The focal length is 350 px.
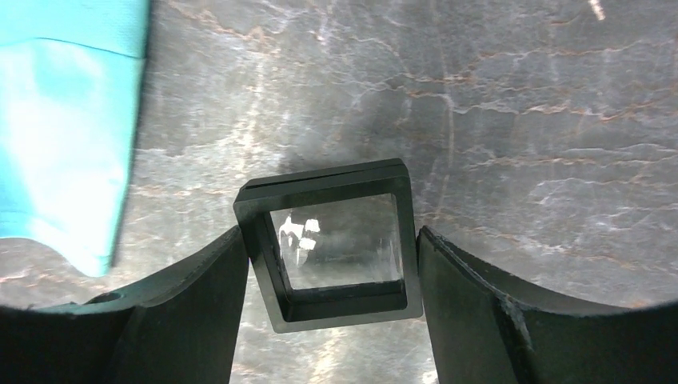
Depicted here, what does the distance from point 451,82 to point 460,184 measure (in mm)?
44

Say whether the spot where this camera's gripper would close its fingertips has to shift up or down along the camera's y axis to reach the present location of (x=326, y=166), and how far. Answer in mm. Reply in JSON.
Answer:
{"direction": "up", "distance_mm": 29}

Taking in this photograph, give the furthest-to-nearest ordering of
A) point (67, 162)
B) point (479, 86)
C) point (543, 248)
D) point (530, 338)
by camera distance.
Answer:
point (67, 162), point (543, 248), point (479, 86), point (530, 338)

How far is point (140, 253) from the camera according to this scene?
0.206 m

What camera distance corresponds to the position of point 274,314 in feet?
0.512

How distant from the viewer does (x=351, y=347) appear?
0.203m

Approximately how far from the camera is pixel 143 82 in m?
0.164

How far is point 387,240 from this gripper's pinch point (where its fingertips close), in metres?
0.026

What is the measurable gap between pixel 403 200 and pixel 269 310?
0.257 ft

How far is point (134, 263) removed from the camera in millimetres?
210

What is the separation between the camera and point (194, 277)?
0.296ft

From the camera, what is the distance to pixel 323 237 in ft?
0.524

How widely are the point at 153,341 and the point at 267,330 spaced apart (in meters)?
0.151

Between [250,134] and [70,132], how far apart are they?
0.091 meters

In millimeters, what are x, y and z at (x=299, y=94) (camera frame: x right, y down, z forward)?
(-17, -44, 153)

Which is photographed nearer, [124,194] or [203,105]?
[203,105]

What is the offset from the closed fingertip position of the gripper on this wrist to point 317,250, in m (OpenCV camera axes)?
(-0.008, 0.010, 0.013)

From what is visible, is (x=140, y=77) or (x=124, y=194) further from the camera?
(x=124, y=194)

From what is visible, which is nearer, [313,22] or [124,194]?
[313,22]

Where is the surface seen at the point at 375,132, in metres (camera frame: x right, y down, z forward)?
(0.017, -0.027, 0.153)

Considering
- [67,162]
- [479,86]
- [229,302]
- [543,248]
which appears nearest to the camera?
[229,302]

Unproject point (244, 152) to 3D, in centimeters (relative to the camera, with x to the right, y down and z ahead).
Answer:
(-4.5, -2.0, 16.8)

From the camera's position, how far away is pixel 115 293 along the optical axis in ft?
0.258

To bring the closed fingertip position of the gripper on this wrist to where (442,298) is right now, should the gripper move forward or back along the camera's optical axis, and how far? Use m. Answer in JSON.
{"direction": "back", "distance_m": 0.038}

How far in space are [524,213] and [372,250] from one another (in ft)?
0.230

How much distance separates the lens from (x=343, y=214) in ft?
0.507

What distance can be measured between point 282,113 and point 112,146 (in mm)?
90
